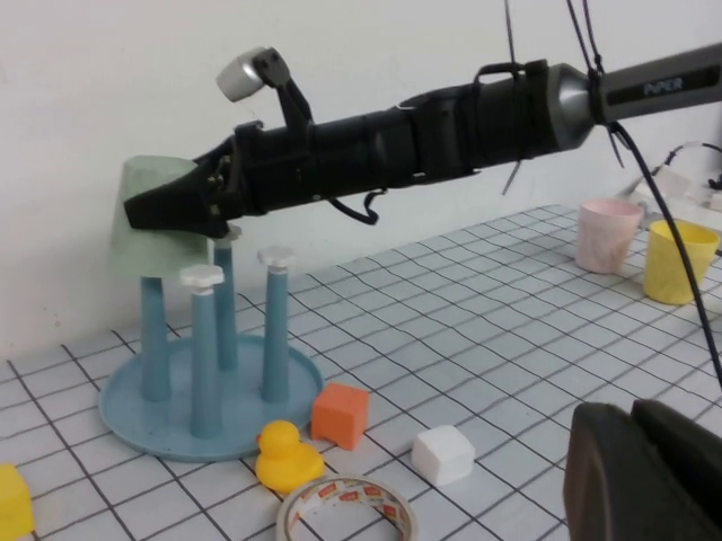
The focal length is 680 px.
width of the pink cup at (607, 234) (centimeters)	7
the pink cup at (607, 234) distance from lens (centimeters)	96
